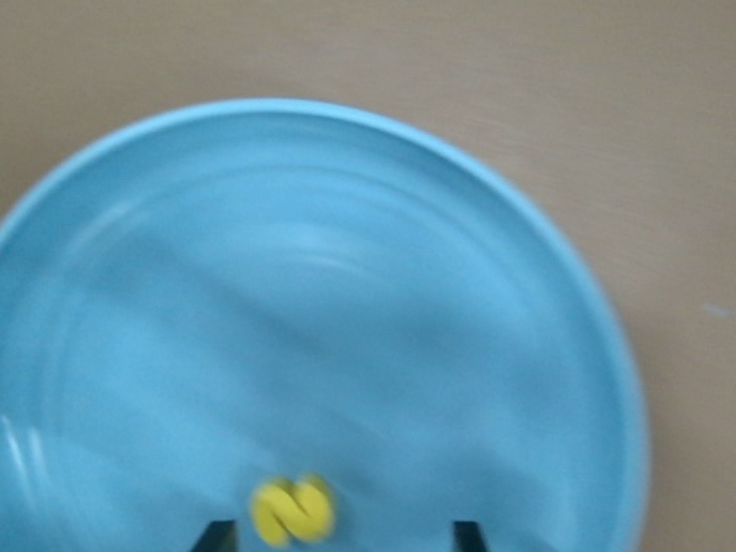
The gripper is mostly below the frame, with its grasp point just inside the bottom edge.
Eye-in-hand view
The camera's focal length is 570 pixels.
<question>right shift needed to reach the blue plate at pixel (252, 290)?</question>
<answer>no</answer>
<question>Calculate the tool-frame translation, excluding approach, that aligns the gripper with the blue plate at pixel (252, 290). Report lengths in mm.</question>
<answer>The gripper should go 27 millimetres to the left and 74 millimetres up.</answer>
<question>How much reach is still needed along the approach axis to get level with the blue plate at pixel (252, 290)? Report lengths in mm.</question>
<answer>About 8 millimetres, forward only.</answer>
